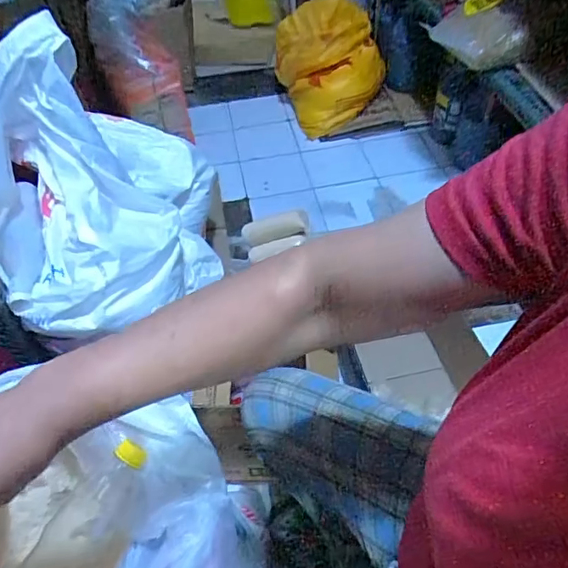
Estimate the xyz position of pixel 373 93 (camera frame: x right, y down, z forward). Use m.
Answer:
(0.304, -0.643, 1.792)

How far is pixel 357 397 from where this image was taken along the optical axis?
23.32 inches

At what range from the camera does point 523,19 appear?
3.696 feet

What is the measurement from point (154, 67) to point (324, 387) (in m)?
1.241

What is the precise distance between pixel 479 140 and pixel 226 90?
1.058m

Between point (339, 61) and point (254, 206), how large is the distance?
59.1 cm

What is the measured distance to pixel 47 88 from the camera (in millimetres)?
765

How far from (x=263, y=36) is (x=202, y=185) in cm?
146.8

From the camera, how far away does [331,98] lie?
1745 millimetres

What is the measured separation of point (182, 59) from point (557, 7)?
57.16 inches

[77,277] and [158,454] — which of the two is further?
[77,277]

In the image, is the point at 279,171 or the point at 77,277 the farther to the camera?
the point at 279,171

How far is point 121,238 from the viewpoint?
76.6cm

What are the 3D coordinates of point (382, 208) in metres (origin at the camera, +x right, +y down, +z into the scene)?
(0.288, -0.219, 1.515)

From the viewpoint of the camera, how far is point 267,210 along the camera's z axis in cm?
156.6

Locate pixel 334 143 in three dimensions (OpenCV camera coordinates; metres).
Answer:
(0.169, -0.468, 1.743)

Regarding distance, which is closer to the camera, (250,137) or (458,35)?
(458,35)

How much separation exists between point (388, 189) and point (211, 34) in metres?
1.190

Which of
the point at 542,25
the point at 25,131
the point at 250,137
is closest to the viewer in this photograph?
the point at 25,131

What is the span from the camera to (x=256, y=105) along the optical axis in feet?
6.137

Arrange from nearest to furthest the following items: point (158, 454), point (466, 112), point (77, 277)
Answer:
1. point (158, 454)
2. point (77, 277)
3. point (466, 112)

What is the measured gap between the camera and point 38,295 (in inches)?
29.46

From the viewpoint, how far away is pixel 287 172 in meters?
1.630
